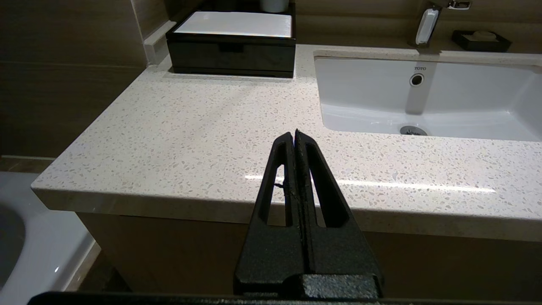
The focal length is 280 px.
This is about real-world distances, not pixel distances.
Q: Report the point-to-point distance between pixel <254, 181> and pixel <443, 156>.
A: 9.1in
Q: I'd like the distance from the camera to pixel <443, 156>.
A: 13.1in
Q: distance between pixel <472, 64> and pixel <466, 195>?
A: 17.4in
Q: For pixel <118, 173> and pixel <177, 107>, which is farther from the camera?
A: Pixel <177, 107>
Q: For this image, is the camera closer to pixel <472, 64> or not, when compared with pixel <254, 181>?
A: No
